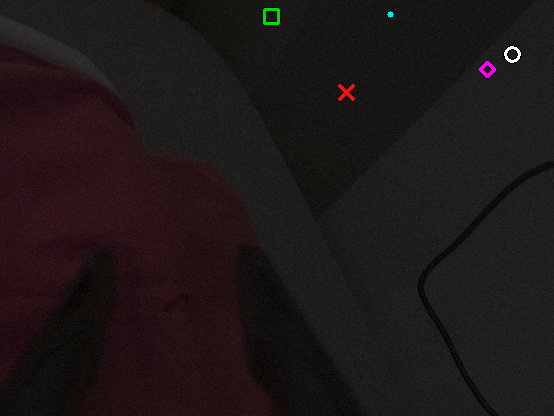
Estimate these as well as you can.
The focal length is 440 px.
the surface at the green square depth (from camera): 0.38 m.
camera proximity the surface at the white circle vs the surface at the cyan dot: The surface at the cyan dot.
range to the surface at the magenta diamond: 0.50 m.
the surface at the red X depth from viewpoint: 0.45 m.
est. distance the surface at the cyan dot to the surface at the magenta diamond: 0.16 m.
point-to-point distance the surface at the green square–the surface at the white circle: 0.25 m.
